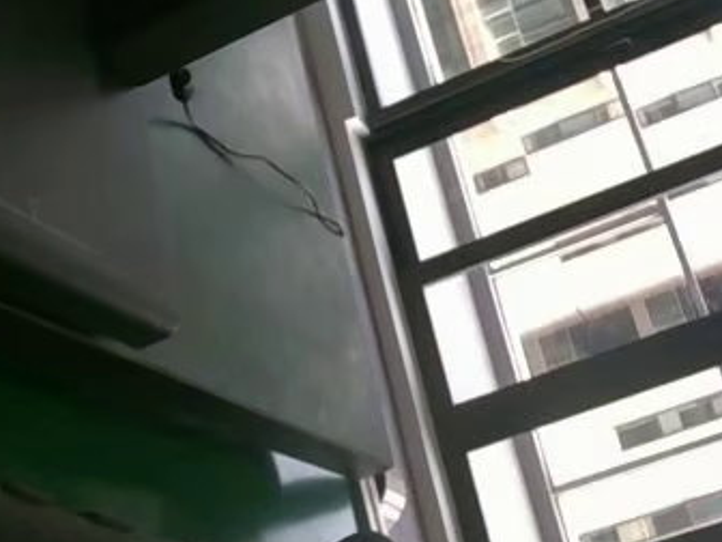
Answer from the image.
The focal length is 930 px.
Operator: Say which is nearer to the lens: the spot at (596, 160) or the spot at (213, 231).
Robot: the spot at (213, 231)
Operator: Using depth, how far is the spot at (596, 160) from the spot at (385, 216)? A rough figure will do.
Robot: about 3 feet
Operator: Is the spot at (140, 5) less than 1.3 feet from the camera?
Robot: nope
